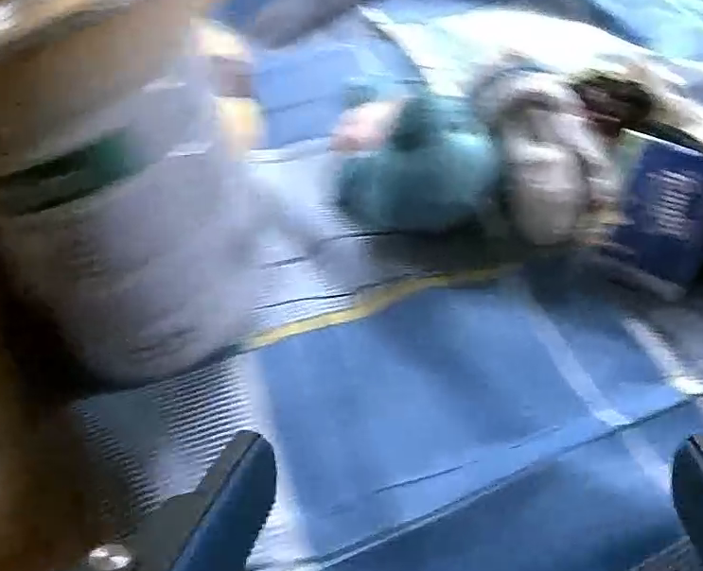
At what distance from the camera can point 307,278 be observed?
11.50 inches

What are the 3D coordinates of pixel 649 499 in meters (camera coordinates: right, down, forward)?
(0.104, 0.079, 0.179)

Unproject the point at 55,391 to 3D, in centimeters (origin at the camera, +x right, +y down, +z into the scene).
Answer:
(-14.9, 5.1, 25.8)

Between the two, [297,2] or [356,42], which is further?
[297,2]

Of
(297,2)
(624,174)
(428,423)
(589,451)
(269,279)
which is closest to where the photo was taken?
(589,451)

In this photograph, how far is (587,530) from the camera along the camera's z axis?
178mm

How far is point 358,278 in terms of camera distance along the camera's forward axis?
0.29m

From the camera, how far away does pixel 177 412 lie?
0.809 ft

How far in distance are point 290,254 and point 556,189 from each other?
0.14 m

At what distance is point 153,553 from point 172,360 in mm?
184

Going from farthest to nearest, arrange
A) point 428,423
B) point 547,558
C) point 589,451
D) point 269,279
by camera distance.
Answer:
point 269,279 → point 428,423 → point 589,451 → point 547,558

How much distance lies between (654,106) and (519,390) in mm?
180

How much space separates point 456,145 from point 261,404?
0.492 ft

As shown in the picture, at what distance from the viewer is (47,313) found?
0.778 feet

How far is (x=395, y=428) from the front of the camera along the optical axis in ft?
0.74

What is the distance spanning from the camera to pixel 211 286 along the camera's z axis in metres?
0.25

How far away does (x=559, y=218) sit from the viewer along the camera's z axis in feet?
0.85

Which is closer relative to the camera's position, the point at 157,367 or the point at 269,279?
the point at 157,367

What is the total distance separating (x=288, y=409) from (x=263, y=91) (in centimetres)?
27.8

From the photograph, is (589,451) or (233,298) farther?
(233,298)

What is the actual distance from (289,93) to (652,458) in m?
0.35

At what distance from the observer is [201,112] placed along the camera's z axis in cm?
21.1

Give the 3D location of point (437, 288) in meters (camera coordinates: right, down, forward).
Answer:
(0.041, 0.002, 0.274)
